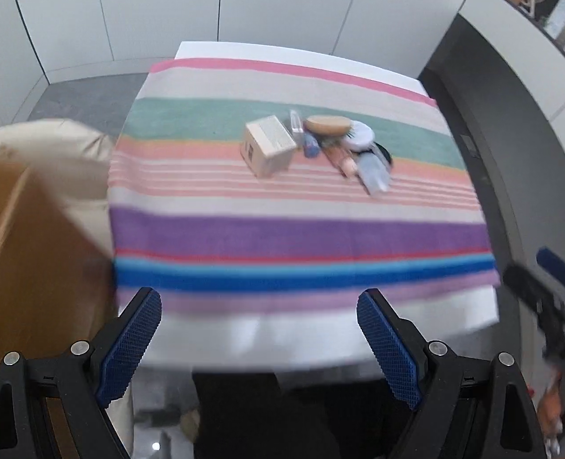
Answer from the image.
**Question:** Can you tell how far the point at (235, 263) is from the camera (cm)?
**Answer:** ~28.5 cm.

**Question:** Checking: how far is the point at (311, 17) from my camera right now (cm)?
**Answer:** ~78.5 cm.

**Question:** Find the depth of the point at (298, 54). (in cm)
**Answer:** ~45.8 cm.

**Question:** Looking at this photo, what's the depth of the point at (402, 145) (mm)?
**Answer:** ~414 mm.

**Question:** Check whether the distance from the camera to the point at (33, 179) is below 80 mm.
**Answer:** No.

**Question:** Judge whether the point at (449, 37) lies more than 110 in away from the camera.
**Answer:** No.

